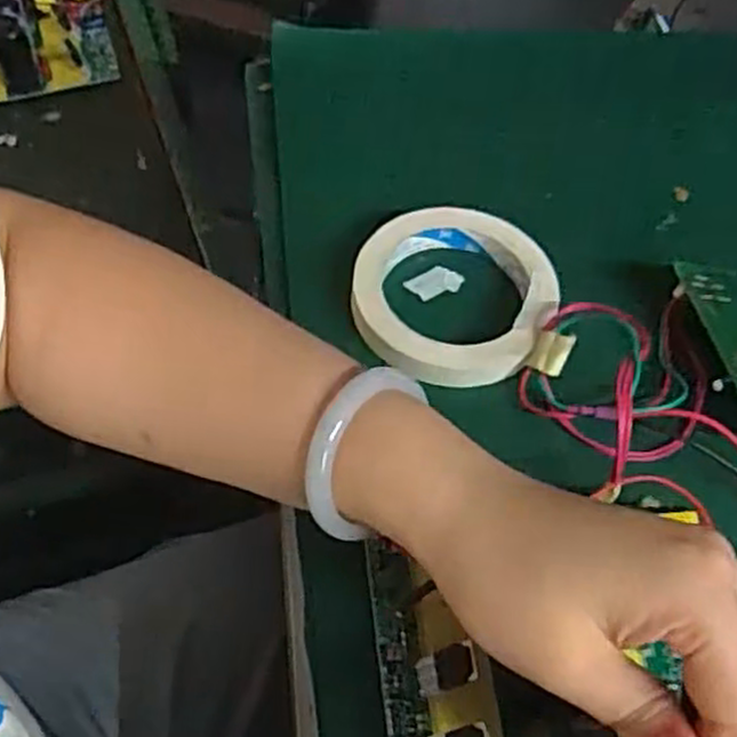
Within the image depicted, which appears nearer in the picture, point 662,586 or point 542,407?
point 662,586

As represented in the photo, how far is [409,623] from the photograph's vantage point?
342 mm

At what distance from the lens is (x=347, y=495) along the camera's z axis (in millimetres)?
277

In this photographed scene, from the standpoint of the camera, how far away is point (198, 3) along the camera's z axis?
1.628 meters

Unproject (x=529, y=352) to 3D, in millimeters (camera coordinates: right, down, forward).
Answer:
(77, -3, 417)

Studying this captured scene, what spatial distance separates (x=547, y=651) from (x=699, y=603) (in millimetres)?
43

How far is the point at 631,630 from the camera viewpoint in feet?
0.762

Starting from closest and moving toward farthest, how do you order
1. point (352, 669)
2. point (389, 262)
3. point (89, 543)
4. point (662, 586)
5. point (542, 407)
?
point (662, 586), point (352, 669), point (542, 407), point (389, 262), point (89, 543)

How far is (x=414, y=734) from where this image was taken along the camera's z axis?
316mm

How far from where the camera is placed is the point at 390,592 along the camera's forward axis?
13.54 inches

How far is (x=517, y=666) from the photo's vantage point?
9.52 inches

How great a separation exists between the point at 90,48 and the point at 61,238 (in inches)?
18.14

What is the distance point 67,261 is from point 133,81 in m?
0.445

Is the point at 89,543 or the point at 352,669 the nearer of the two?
the point at 352,669

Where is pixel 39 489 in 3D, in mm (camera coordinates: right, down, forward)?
(-266, 101, 646)

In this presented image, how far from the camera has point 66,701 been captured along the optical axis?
469mm

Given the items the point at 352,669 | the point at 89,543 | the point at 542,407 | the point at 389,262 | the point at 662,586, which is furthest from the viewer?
the point at 89,543

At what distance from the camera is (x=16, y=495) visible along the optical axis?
644 millimetres

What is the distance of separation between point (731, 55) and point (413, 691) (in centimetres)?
44.1

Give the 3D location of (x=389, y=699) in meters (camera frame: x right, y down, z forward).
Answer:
(0.008, 0.137, 0.323)

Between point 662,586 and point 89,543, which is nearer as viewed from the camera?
point 662,586

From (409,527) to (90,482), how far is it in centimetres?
46.0

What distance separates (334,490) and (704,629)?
0.397 feet
